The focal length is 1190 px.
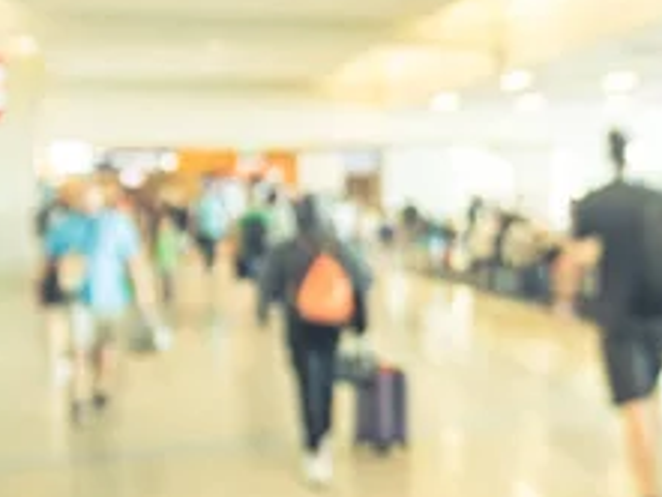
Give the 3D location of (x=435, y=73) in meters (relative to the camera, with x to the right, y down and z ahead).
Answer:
(2.17, -3.63, 24.40)

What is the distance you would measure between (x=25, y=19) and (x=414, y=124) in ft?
49.7

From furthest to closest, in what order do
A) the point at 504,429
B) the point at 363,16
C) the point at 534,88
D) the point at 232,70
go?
the point at 232,70 → the point at 534,88 → the point at 363,16 → the point at 504,429

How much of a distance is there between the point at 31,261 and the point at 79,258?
51.8 feet

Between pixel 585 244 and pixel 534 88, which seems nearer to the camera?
pixel 585 244

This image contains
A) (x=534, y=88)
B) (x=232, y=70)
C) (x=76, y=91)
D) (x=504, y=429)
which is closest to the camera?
(x=504, y=429)

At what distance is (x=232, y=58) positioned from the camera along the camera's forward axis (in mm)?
23522

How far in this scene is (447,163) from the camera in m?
37.4

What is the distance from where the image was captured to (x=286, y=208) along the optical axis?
430 inches

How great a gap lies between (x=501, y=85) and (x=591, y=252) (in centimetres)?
1659

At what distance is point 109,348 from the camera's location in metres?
9.90

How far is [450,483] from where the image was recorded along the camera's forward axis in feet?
22.4

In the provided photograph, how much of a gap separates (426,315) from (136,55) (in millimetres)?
9392

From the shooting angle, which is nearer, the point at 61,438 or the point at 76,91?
the point at 61,438

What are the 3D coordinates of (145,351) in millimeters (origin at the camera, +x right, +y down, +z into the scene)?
(-1775, 1002, 12072)

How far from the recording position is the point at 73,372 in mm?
9498

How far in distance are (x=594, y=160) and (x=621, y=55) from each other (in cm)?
1995

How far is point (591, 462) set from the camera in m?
7.22

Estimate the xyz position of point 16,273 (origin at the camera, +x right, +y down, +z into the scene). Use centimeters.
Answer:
(-608, 48, 2461)

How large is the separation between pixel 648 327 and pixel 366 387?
108 inches

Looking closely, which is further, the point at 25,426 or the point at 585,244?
the point at 25,426

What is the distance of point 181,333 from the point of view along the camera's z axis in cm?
1498

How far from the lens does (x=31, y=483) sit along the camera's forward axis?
286 inches
